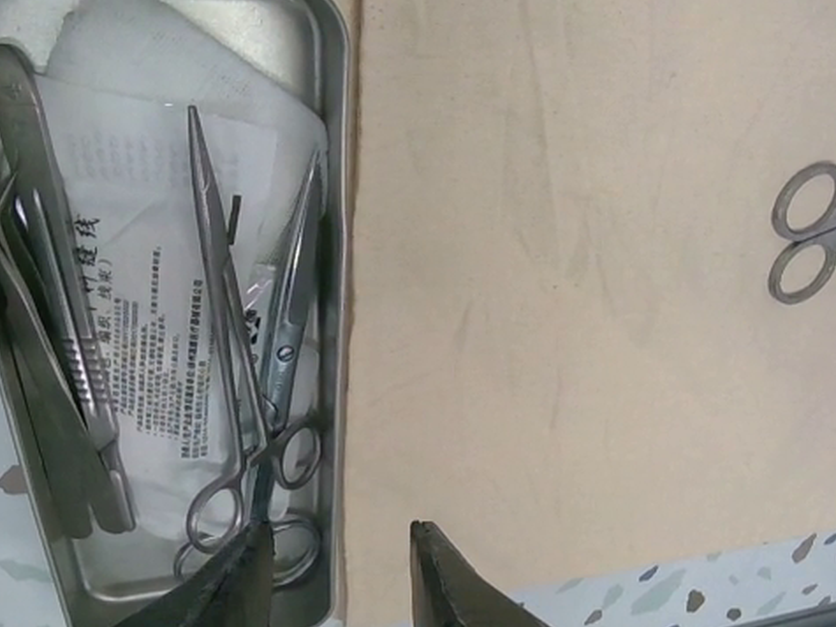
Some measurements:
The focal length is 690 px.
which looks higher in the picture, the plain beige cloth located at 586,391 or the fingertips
The plain beige cloth located at 586,391

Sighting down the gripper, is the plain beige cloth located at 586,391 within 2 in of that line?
No

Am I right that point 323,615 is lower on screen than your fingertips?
Yes

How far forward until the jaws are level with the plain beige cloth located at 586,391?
10 cm

